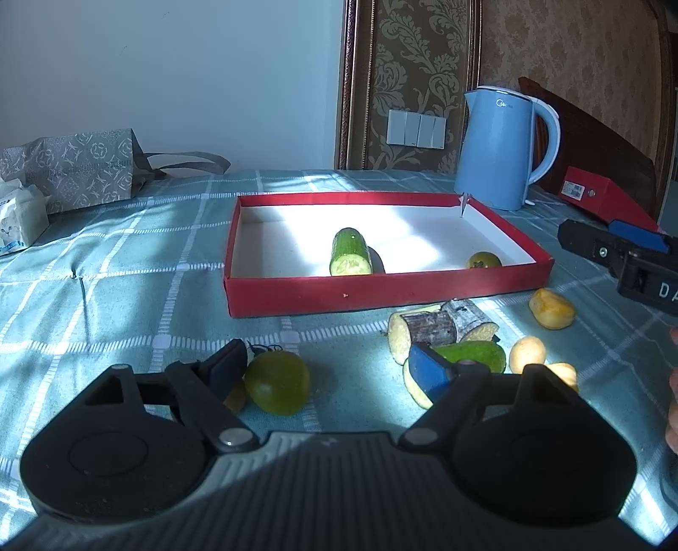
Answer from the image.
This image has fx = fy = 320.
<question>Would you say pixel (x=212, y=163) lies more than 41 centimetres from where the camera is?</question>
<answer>Yes</answer>
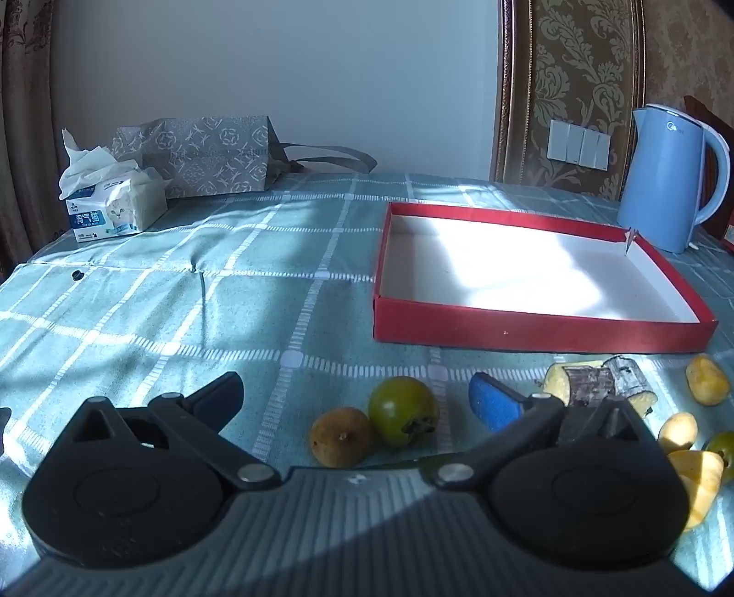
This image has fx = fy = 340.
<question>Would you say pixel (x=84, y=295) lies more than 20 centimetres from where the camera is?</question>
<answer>Yes</answer>
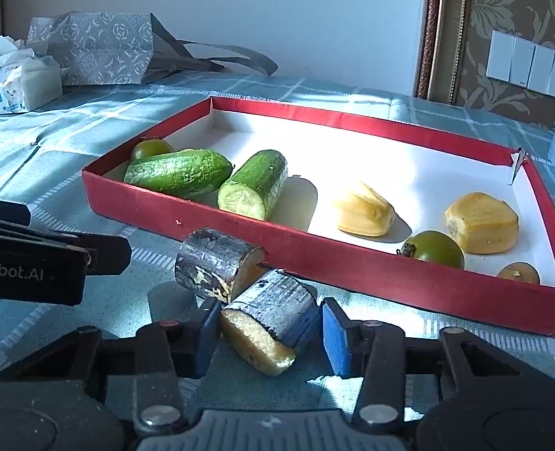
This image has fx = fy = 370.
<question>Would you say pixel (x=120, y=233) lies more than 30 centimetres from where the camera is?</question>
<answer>No</answer>
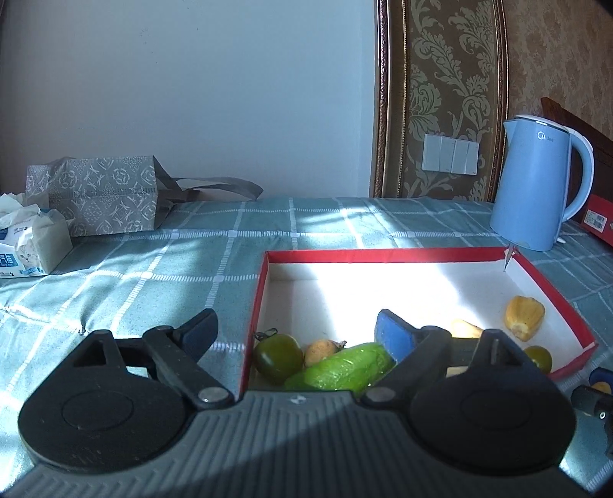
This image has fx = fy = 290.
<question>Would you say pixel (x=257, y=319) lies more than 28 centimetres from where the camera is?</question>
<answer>No</answer>
